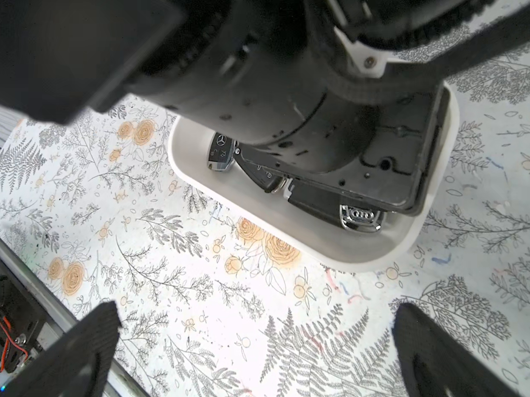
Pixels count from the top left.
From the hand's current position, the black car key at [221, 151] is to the left.
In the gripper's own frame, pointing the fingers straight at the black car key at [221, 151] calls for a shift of 4.2 centimeters to the left and 5.7 centimeters down.
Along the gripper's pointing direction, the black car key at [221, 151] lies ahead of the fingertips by 23.9 centimeters.
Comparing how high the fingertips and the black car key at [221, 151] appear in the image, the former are lower.
